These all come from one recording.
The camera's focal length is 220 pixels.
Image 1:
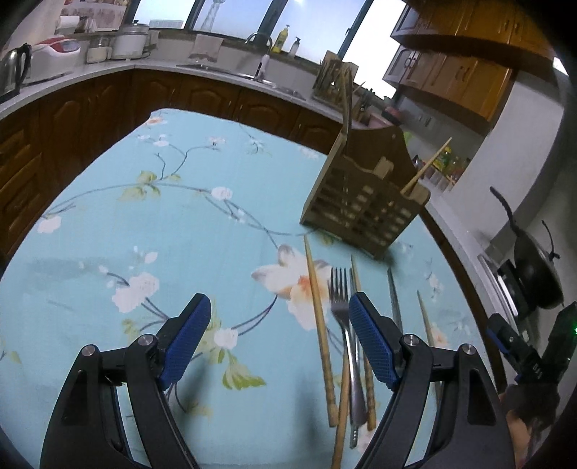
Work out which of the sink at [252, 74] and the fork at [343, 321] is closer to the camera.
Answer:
the fork
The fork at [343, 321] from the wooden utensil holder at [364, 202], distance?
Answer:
155 mm
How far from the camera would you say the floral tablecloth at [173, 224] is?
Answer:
228 mm
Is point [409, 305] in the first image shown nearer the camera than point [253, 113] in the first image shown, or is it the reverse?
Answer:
point [409, 305] in the first image shown
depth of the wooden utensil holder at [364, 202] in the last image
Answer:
279 mm
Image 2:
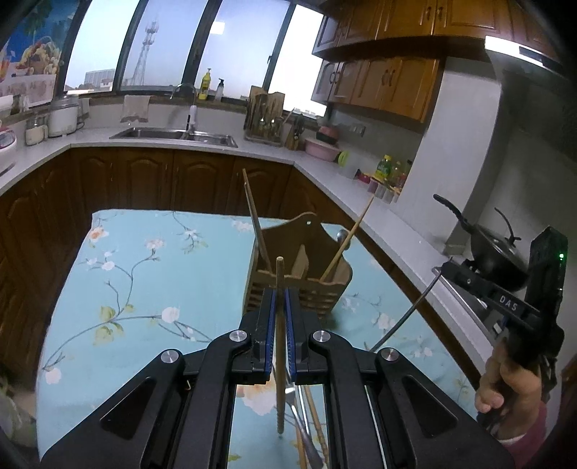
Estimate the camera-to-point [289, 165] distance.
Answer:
1326 mm
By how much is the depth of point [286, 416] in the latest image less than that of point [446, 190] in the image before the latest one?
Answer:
601 mm
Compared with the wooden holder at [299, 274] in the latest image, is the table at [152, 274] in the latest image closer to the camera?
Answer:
no
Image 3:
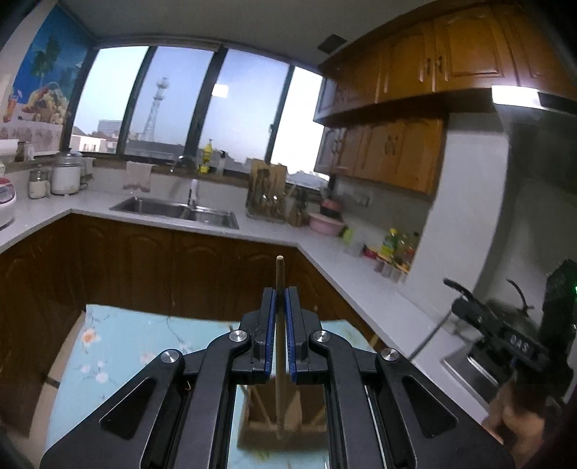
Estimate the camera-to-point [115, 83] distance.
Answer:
1204 mm
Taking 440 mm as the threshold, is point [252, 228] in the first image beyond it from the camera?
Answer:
no
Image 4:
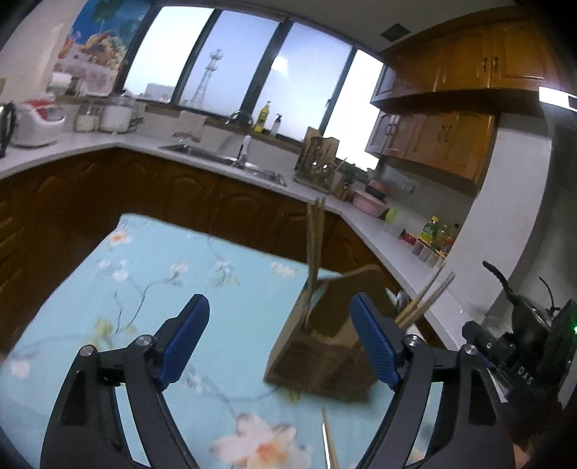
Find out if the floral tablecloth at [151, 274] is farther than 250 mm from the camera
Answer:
yes
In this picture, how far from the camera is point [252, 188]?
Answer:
1190 mm
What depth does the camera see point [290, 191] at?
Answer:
1232 mm
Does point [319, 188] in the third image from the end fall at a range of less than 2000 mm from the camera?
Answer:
yes
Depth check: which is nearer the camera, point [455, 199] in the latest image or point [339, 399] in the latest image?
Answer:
point [339, 399] in the latest image
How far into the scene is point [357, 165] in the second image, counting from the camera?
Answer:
1295 mm
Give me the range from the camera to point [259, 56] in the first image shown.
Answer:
1256 mm
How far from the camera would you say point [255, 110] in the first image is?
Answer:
1101 mm
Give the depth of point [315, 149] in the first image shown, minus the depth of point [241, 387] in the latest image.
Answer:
1039 mm
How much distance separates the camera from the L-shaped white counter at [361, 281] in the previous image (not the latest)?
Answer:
937 mm
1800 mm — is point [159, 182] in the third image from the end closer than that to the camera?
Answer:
yes
